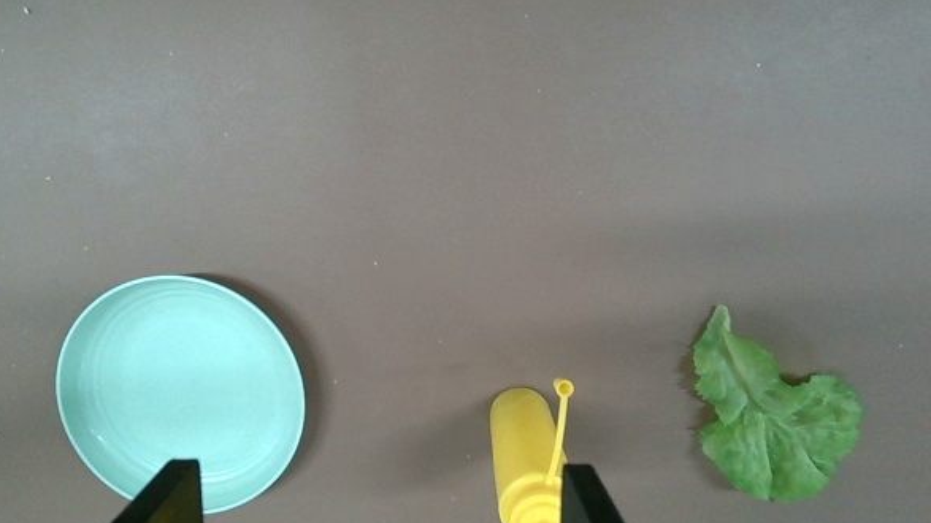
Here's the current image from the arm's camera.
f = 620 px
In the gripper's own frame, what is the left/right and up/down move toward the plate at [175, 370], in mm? Left: 190 millimetres; down: 71 millimetres
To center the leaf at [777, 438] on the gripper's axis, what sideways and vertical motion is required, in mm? Right: 284 millimetres; down: 117 millimetres
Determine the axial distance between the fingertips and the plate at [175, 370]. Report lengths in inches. About 12.8 inches
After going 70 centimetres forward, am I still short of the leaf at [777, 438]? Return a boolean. False
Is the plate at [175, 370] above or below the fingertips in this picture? Above
